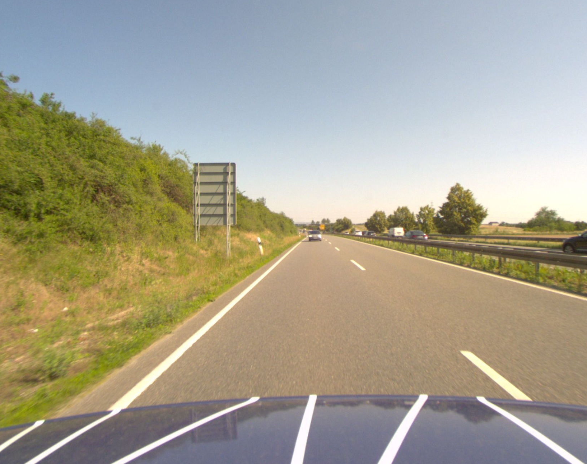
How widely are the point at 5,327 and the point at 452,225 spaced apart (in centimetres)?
4970

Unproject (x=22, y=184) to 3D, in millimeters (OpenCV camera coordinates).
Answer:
(-6782, -1202, 8706)

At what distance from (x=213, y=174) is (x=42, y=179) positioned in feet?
37.6

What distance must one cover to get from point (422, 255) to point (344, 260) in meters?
4.81

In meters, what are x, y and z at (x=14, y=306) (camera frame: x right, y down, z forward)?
(-5.25, 1.41, 6.56)

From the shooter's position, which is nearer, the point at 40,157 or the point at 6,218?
the point at 6,218

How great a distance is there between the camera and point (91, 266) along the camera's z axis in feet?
31.7

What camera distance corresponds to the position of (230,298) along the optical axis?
27.2 feet

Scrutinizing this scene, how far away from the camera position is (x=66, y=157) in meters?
10.6

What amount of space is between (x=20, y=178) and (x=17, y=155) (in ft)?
2.06

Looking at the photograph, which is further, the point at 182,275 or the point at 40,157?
the point at 182,275

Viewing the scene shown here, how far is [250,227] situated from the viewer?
33987mm

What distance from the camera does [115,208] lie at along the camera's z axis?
12188mm

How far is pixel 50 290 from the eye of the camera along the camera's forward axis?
300 inches

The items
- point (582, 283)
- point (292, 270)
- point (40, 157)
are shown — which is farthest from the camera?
point (292, 270)

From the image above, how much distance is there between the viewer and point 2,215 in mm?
8587

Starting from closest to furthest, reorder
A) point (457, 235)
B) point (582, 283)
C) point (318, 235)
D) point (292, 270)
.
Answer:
point (582, 283) < point (292, 270) < point (457, 235) < point (318, 235)

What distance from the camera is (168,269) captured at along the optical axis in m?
12.4

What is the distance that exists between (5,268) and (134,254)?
442cm

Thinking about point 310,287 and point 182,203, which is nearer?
point 310,287

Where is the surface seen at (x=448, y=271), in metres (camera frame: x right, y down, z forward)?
(5.74, 1.46, 11.63)

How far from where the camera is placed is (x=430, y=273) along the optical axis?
441 inches

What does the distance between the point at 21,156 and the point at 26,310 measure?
16.2 feet
